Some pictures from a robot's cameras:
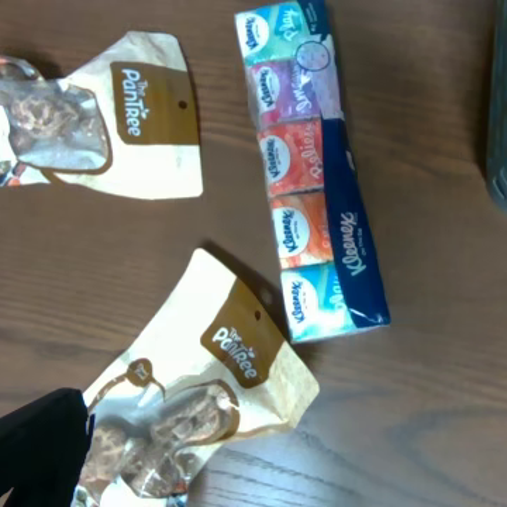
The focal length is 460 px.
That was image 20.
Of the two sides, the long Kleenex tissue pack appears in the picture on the right.
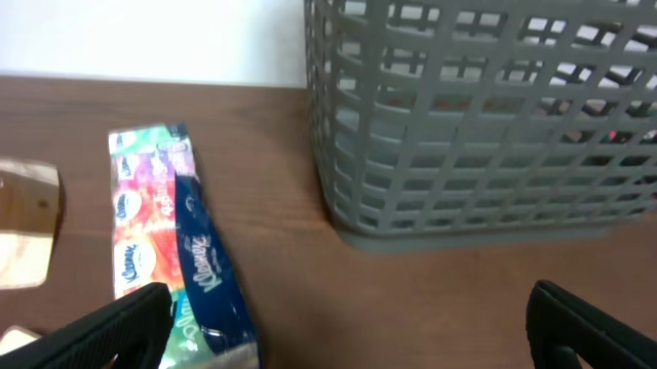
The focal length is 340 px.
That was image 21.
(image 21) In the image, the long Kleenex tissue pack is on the left.
